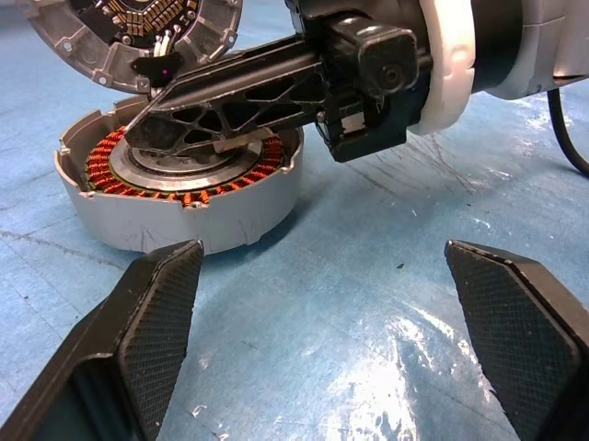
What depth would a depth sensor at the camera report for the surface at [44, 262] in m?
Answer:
0.137m
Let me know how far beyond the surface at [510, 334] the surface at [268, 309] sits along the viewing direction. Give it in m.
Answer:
0.050m
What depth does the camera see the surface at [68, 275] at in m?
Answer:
0.133m
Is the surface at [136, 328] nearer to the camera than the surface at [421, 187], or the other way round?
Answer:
The surface at [136, 328]
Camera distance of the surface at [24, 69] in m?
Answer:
0.305m
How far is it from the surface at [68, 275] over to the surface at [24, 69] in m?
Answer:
0.274m
